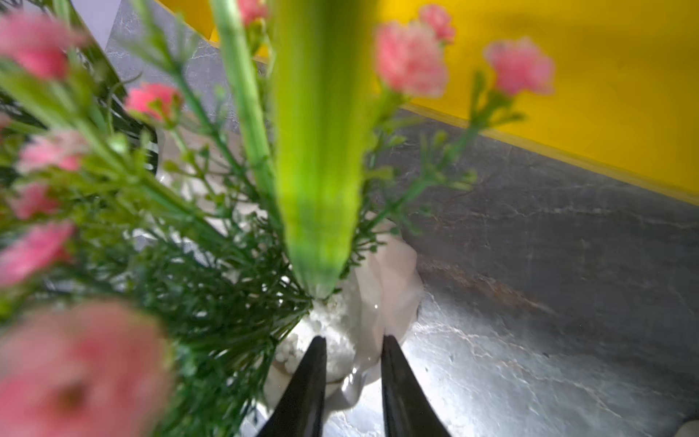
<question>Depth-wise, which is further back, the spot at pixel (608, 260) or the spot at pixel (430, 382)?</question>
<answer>the spot at pixel (430, 382)</answer>
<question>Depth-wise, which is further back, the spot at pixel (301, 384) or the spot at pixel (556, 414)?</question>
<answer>the spot at pixel (556, 414)</answer>
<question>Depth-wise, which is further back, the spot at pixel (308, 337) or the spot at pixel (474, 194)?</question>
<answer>the spot at pixel (474, 194)</answer>
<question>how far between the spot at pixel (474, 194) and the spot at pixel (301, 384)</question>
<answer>approx. 13.0 cm</answer>
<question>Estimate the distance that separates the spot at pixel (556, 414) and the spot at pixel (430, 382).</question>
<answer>approx. 6.0 cm</answer>
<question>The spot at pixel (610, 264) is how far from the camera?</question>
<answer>approx. 12.0 cm</answer>
